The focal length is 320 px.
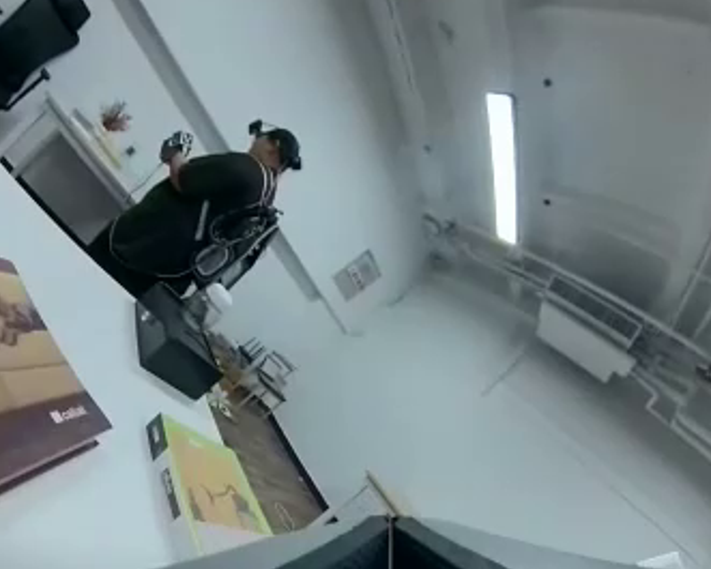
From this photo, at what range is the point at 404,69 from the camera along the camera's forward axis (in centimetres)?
274.1

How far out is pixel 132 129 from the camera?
7.202ft

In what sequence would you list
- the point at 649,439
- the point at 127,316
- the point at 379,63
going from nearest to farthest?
the point at 127,316 → the point at 649,439 → the point at 379,63

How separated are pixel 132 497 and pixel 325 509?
3.03m

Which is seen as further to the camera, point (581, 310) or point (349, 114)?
point (349, 114)

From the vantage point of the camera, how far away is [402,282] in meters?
4.25

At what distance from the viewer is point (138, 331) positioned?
1.871 ft

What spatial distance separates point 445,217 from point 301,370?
2.48 meters

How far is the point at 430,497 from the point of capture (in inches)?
94.01

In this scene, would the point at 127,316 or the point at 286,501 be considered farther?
the point at 286,501

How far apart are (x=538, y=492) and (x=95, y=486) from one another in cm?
300.0

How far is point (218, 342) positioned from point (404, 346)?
202.3 cm

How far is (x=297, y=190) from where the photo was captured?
120.32 inches

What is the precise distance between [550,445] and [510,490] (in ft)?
1.84

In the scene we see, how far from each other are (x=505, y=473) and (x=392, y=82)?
3.76 m

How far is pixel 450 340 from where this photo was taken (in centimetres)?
350.2

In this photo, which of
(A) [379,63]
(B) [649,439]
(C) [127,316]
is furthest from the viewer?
(A) [379,63]

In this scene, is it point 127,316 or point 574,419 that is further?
point 574,419

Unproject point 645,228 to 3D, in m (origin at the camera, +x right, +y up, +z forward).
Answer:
(2.158, 0.539, 1.973)

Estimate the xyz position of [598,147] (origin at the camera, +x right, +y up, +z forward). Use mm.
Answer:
(1719, 1095, 2014)

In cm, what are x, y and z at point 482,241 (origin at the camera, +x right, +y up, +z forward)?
(138.0, 50.8, 348.2)

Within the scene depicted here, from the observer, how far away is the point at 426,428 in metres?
2.87

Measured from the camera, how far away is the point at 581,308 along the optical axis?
2.29 meters
